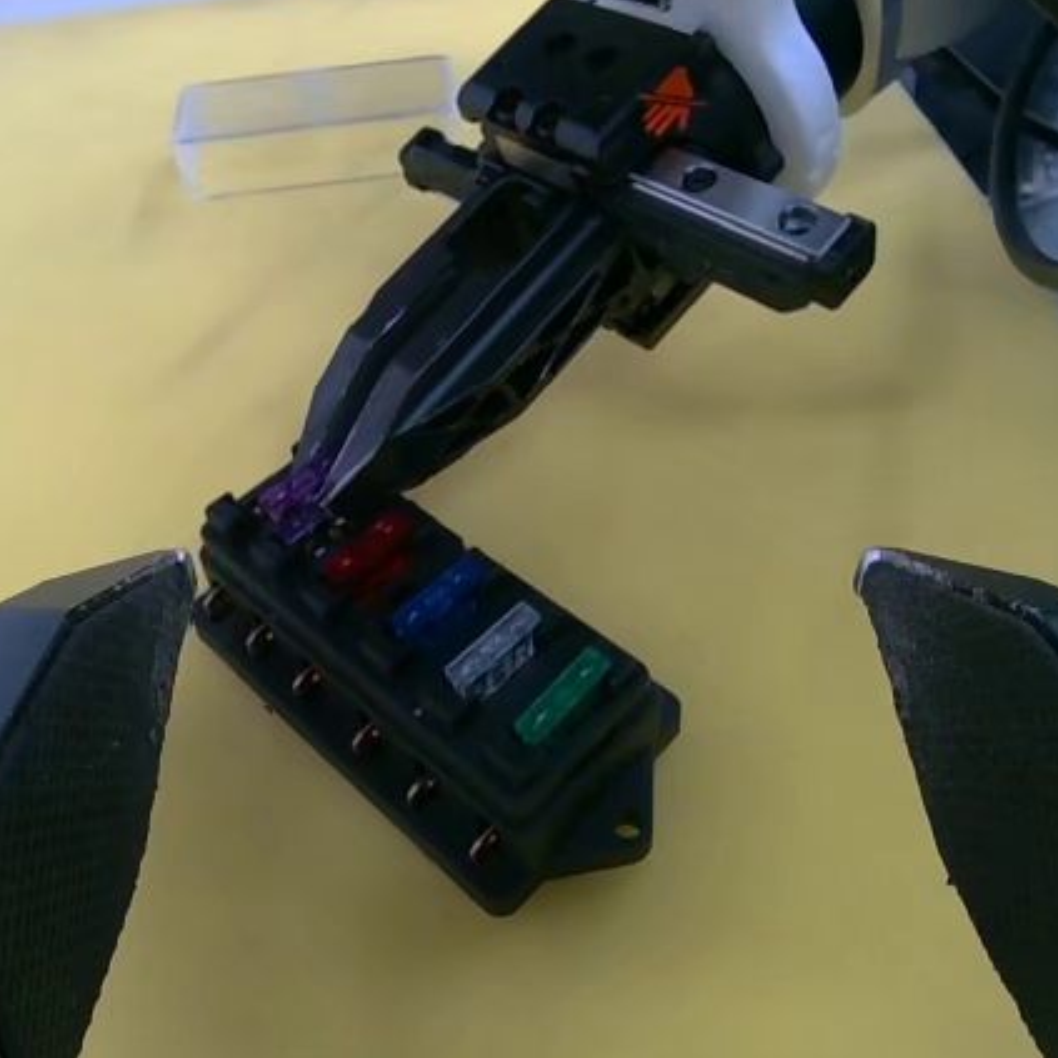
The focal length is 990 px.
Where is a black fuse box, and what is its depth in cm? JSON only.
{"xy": [491, 719], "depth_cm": 16.2}
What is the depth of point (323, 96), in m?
0.338
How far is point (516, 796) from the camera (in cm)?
15.5
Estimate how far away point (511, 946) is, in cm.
16.7
